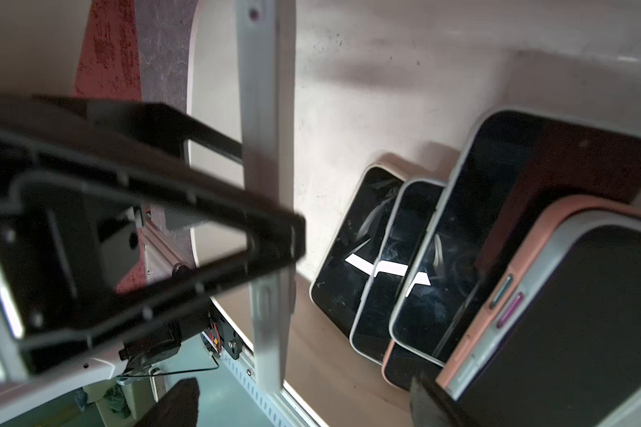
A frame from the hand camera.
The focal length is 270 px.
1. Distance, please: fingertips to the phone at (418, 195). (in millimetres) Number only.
138
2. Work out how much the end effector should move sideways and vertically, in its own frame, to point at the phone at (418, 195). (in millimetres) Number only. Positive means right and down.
(75, -31)
